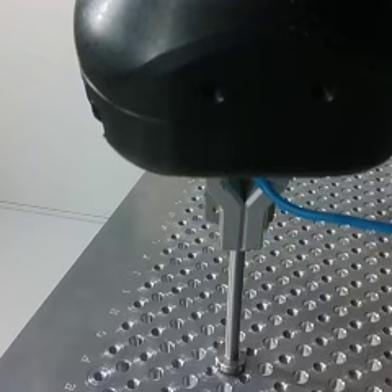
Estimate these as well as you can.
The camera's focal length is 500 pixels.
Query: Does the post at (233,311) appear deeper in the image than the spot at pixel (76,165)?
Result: No
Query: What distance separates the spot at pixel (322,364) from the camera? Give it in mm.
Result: 290 mm
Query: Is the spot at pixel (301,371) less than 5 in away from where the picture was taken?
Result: No
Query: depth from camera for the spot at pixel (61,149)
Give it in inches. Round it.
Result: 58 in
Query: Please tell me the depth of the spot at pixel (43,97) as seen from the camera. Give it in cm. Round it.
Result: 139 cm
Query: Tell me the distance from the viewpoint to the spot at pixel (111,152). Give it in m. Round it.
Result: 1.43 m
